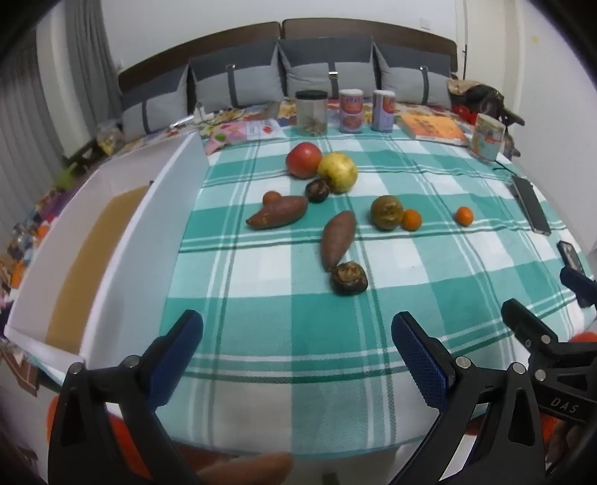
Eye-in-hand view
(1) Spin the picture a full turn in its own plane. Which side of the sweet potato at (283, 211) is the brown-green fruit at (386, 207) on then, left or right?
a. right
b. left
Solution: a. right
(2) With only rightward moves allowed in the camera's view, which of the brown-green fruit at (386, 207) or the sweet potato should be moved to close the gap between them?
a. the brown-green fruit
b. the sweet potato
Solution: b. the sweet potato
